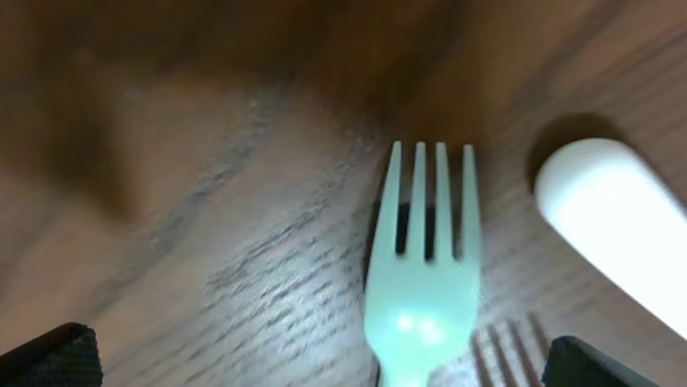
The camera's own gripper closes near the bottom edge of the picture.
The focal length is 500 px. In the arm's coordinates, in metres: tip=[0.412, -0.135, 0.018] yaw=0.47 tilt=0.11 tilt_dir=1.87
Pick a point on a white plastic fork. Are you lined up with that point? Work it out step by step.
White plastic fork: at (423, 290)
Spot straight below the gripper: (315, 293)
Gap right in the picture ≈ 0.023 m
Gap up in the picture ≈ 0.007 m
Picture right, in the arm's axes = (cos(yaw), sin(yaw)) = (cos(0.47), sin(0.47)) = (0.892, 0.453)
Picture up, in the arm's axes = (-sin(yaw), cos(yaw)) = (-0.453, 0.892)
Move = gap right · picture right + gap up · picture up = 0.023 · (0.892, 0.453) + 0.007 · (-0.453, 0.892) = (0.017, 0.017) m
Goal = tip + move = (0.412, -0.135) + (0.017, 0.017) = (0.429, -0.118) m
Distance to move = √(0.017² + 0.017²) = 0.024 m
Lined up (within 0.02 m)? 0.024 ≥ 0.02, so no
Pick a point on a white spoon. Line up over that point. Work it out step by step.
White spoon: at (608, 205)
Spot straight below the gripper: (315, 293)
Gap right in the picture ≈ 0.063 m
Gap up in the picture ≈ 0.025 m
Picture right, in the arm's axes = (cos(yaw), sin(yaw)) = (cos(0.47), sin(0.47)) = (0.892, 0.453)
Picture up, in the arm's axes = (-sin(yaw), cos(yaw)) = (-0.453, 0.892)
Move = gap right · picture right + gap up · picture up = 0.063 · (0.892, 0.453) + 0.025 · (-0.453, 0.892) = (0.045, 0.051) m
Goal = tip + move = (0.412, -0.135) + (0.045, 0.051) = (0.457, -0.084) m
Distance to move = √(0.045² + 0.051²) = 0.068 m
Lined up before the move (within 0.02 m)? 0.068 ≥ 0.02, so no
